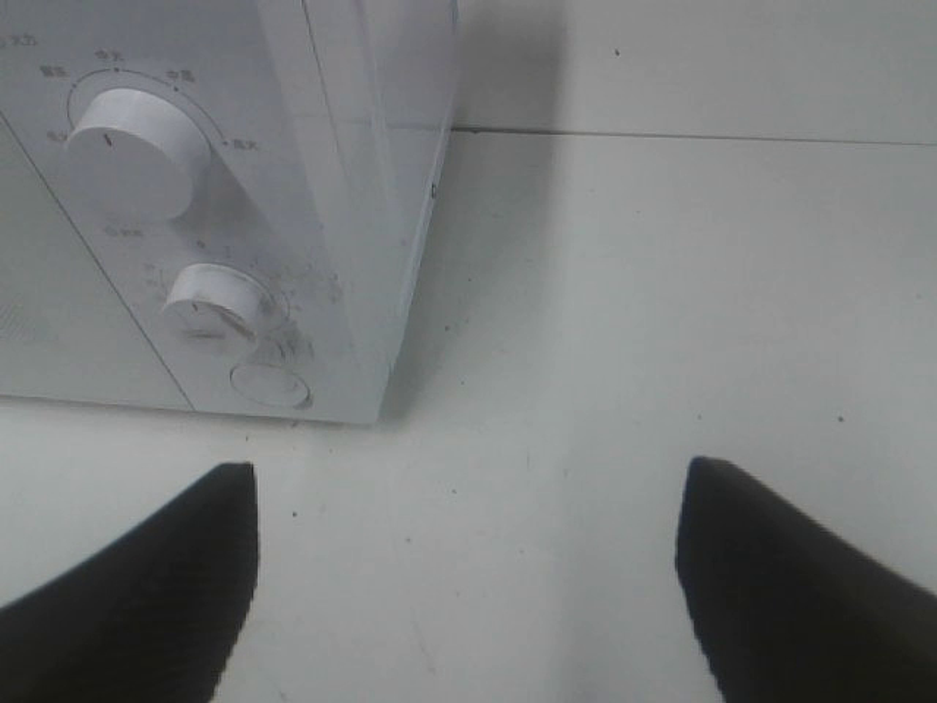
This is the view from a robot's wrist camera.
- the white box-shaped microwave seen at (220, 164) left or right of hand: left
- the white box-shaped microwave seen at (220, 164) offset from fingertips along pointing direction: 13.5cm
